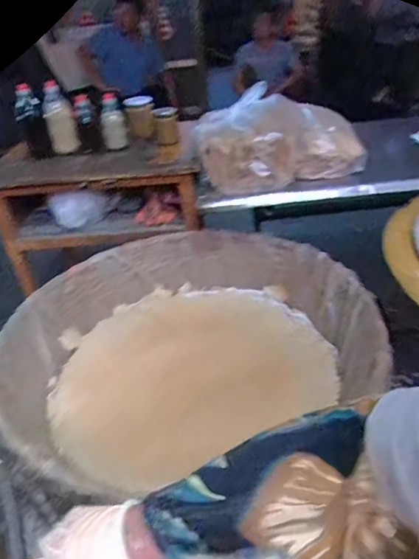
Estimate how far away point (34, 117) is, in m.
1.260
